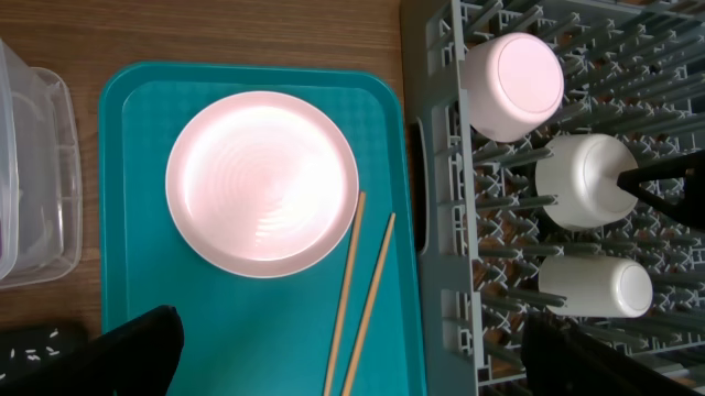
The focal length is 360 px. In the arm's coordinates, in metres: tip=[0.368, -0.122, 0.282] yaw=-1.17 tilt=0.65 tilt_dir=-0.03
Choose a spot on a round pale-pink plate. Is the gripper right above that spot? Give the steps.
Round pale-pink plate: pixel (262, 186)
Going straight down, the gripper lands at: (267, 265)
Gap right in the image: about -0.007 m
Gap up in the image: about 0.080 m
Image right, in the arm's axes = (cos(yaw), sin(yaw)) = (cos(-1.17), sin(-1.17)) = (0.390, -0.921)
Image up, in the arm's axes = (-sin(yaw), cos(yaw)) = (0.921, 0.390)
Move = gap right * image right + gap up * image up = -0.007 * (0.390, -0.921) + 0.080 * (0.921, 0.390) = (0.071, 0.038) m
Target = tip + move = (0.368, -0.122) + (0.071, 0.038) = (0.439, -0.084) m
Length of the move = sqrt(0.071^2 + 0.038^2) = 0.081 m
Lined up (within 0.02 m)? 0.081 >= 0.02, so no
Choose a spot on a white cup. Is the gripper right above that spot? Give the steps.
White cup: pixel (603, 284)
Going straight down, the gripper lands at: (267, 265)
Gap right in the image: about 0.320 m
Gap up in the image: about -0.016 m
Image right, in the arm's axes = (cos(yaw), sin(yaw)) = (cos(-1.17), sin(-1.17)) = (0.390, -0.921)
Image up, in the arm's axes = (-sin(yaw), cos(yaw)) = (0.921, 0.390)
Move = gap right * image right + gap up * image up = 0.320 * (0.390, -0.921) + (-0.016) * (0.921, 0.390) = (0.110, -0.301) m
Target = tip + move = (0.368, -0.122) + (0.110, -0.301) = (0.478, -0.423) m
Length of the move = sqrt(0.110^2 + (-0.301)^2) = 0.320 m
Lined up (within 0.02 m)? 0.320 >= 0.02, so no
